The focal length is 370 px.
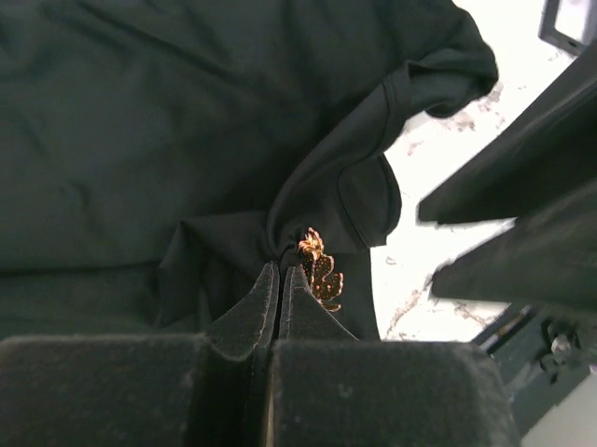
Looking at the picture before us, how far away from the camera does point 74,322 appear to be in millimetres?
210

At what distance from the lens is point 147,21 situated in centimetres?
20.4

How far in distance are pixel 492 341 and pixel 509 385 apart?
0.061 metres

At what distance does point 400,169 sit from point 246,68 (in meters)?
0.142

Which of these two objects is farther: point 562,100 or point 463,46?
point 463,46

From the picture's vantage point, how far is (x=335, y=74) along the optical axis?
0.244m

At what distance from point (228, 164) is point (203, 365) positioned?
0.686ft

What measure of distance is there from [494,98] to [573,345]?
0.967ft

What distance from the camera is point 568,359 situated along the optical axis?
1.348 ft

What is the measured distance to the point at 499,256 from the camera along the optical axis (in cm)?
9.6

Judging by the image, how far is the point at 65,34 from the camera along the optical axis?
0.625 feet

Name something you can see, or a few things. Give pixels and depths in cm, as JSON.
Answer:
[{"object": "brooch", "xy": [322, 268], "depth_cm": 14.5}]

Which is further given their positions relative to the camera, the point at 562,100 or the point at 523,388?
the point at 523,388

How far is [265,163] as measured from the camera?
0.808 ft

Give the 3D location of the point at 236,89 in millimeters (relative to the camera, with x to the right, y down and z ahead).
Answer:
(-41, -87, 230)

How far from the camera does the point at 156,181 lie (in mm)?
222

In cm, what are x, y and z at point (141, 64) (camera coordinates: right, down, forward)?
(-9.2, -9.4, 20.9)

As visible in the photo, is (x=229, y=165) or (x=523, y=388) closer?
(x=229, y=165)
